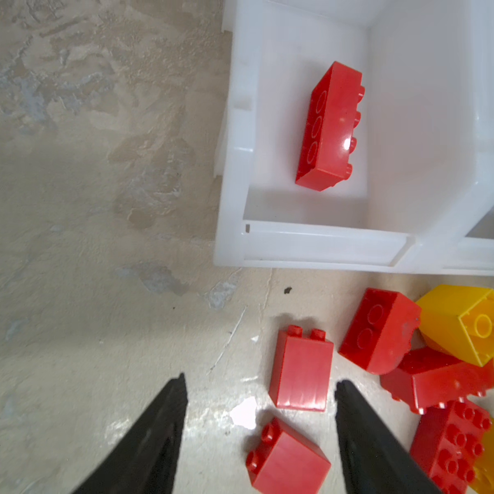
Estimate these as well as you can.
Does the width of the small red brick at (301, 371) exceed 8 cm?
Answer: nope
